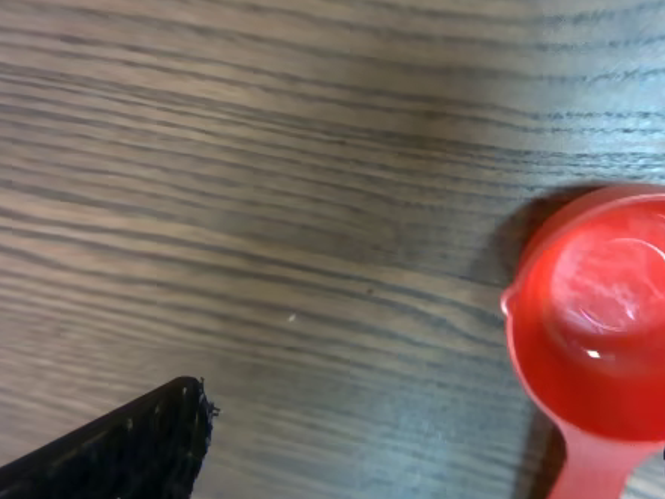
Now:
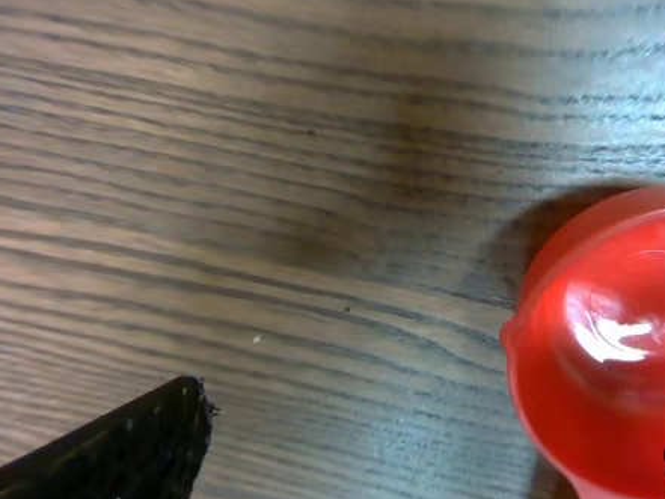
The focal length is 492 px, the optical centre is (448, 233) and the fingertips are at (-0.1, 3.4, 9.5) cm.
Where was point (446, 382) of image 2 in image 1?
[454, 354]
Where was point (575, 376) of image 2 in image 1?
[563, 344]
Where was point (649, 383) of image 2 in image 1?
[624, 352]
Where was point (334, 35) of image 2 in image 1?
[363, 63]
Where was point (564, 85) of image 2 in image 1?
[552, 104]
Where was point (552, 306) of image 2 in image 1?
[542, 283]
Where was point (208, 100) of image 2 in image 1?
[257, 115]
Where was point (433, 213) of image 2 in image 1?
[444, 209]
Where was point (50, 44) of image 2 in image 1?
[126, 69]
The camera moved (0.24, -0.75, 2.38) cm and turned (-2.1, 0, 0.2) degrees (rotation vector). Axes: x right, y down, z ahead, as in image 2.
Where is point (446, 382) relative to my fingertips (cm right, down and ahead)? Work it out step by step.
Same point in image 1: (454, 354)
Lens distortion: small
Corrected for the turn = (454, 354) rotated by (2.1, 0, -0.2) degrees = (454, 335)
Parallax in y = 335 - 382 = -47 px
Pixels from centre = 335 - 233 = 102 px
Depth = (focal length * move down - pixels from centre * move ahead) / parallax = (492 * (-0.75) - 102 * 2.38) / (-47) = (-369 - 242.76) / (-47) = -611.76 / (-47) = 13.0 cm
Right of the camera = (x - centre x) * depth / focal length = (446 - 448) * 13.0 / 492 = -0.1 cm
Down from the camera = (y - centre y) * depth / focal length = (382 - 233) * 13.0 / 492 = 3.9 cm
Offset = (right, down, depth) - fingertips = (-0.1, 3.9, 13.0) - (-0.1, 3.4, 9.5) = (0.0, 0.5, 3.5) cm
Between the fingers? no
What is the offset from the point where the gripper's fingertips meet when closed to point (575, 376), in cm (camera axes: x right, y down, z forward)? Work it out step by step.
Same point in image 1: (563, 344)
Lens distortion: small
Corrected for the turn = (563, 344) rotated by (2.1, 0, -0.2) degrees = (562, 325)
Parallax in y = 325 - 376 = -51 px
Pixels from centre = 325 - 233 = 92 px
Depth = (focal length * move down - pixels from centre * move ahead) / parallax = (492 * (-0.75) - 92 * 2.38) / (-51) = (-369 - 218.96) / (-51) = -587.96 / (-51) = 11.5 cm
Right of the camera = (x - centre x) * depth / focal length = (575 - 448) * 11.5 / 492 = 3.0 cm
Down from the camera = (y - centre y) * depth / focal length = (376 - 233) * 11.5 / 492 = 3.3 cm
Offset = (right, down, depth) - fingertips = (3.0, 3.3, 11.5) - (-0.1, 3.4, 9.5) = (3.1, -0.1, 2.0) cm
Between the fingers? no
